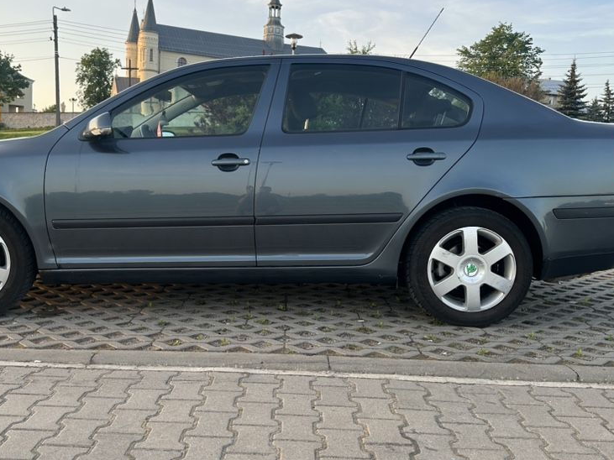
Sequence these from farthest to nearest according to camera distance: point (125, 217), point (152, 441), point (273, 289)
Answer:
point (273, 289) → point (125, 217) → point (152, 441)

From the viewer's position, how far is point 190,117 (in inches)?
178

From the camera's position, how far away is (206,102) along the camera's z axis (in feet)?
15.0

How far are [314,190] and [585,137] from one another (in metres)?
1.76

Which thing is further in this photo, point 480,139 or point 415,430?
point 480,139

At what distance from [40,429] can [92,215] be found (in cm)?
179

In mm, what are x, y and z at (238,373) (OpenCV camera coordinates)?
(-365, 770, 3691)

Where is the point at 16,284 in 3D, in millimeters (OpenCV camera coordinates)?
(-1900, 360, 4426)

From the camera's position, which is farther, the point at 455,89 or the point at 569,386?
the point at 455,89

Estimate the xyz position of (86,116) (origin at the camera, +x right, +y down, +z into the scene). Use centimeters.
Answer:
(-145, -75, 447)

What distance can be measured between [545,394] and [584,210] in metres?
1.48

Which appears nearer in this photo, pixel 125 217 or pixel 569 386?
pixel 569 386

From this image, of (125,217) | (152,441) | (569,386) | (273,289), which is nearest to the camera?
(152,441)

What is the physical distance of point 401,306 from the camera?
5.23 m

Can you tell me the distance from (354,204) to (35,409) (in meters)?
2.27

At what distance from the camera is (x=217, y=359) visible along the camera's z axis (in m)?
3.86

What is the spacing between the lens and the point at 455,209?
4.52 m

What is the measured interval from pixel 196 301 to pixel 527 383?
2.48 metres

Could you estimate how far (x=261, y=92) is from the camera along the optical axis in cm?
461

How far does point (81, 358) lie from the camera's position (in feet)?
12.5

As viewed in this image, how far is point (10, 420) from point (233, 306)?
7.44ft

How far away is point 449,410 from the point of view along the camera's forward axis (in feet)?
10.8

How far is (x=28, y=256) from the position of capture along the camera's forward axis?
4.43 meters
